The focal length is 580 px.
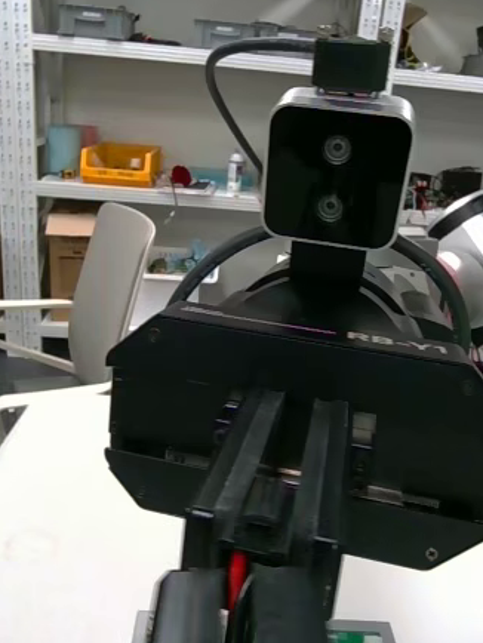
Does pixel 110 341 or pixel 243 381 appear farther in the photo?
pixel 110 341

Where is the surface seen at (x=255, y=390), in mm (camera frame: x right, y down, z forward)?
(4, 20, 172)

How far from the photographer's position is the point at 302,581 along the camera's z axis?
10.6 cm

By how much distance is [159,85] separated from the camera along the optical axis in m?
2.84

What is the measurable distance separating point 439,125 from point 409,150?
3.11m

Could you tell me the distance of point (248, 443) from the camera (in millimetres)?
143

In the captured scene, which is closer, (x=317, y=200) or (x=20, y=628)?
(x=317, y=200)

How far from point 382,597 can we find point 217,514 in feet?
2.08

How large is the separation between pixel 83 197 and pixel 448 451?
102.17 inches

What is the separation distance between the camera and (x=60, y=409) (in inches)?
39.05

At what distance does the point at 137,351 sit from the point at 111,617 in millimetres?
527

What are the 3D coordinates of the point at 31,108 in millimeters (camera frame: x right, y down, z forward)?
(-866, -880, 2410)

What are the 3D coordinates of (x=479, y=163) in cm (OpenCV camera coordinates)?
(125.5, -83.4, 303.4)

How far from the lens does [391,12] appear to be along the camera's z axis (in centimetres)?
232.3

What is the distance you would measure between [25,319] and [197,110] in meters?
1.31

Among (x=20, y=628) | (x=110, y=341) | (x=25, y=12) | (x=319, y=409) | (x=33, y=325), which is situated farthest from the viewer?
(x=33, y=325)

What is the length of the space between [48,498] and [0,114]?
2.10 meters

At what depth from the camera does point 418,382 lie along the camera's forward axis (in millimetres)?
162

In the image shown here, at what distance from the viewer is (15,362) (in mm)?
2749

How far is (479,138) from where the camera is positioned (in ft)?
9.81

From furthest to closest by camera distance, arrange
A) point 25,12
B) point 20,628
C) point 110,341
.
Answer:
point 25,12, point 110,341, point 20,628

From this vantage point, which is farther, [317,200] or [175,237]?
[175,237]

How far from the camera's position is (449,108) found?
2.93 meters
